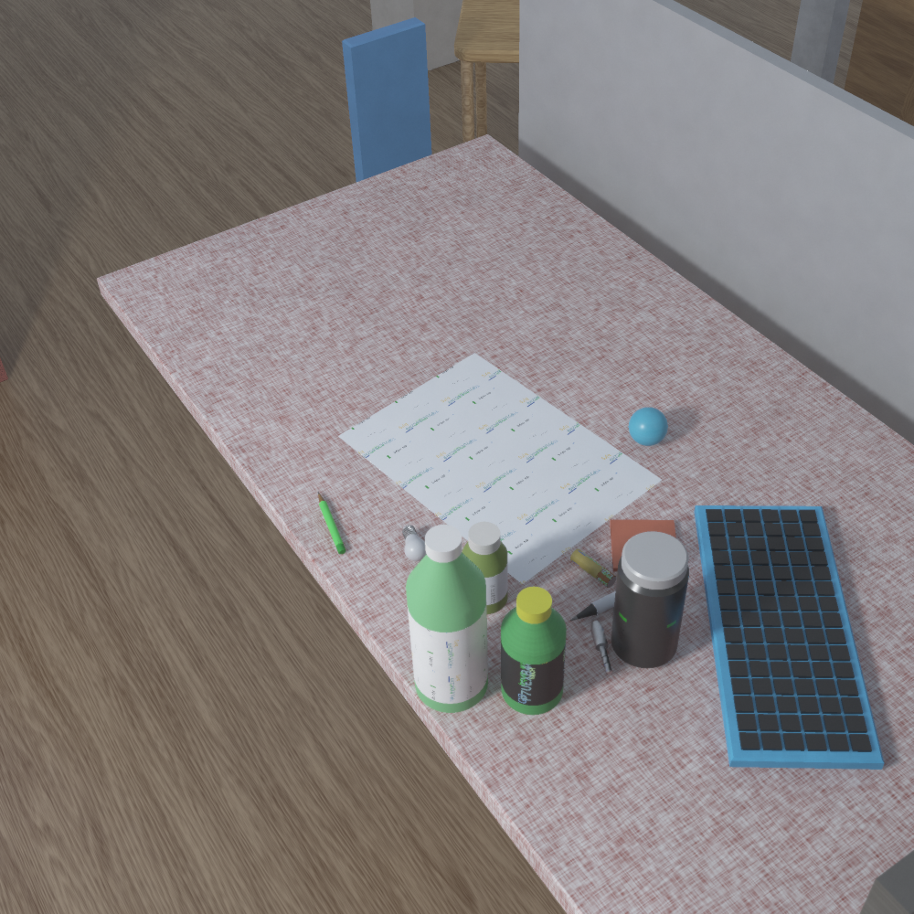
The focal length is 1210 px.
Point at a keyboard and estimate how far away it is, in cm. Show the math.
Position in the image: (783, 641)
Edges: (713, 648), (851, 628)
Apparent size = √((851 − 713)² + (648 − 628)²) = 139 px
True size ≈ 13.4 cm
Depth = focal length × true size / apparent size = 1210 × 13.4 / 139 = 116.6 cm
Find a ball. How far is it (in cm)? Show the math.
Position in the image: (648, 426)
Edges: (629, 426), (667, 426)
Apparent size = 667 − 629 = 38 px
True size ≈ 4.1 cm
Depth = focal length × true size / apparent size = 1210 × 4.1 / 38 = 130.6 cm
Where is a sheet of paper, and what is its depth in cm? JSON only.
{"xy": [500, 462], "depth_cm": 132.4}
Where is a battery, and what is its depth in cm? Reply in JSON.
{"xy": [593, 568], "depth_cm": 119.7}
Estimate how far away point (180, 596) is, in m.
2.207
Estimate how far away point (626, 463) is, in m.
1.317
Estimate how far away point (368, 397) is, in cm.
140.8
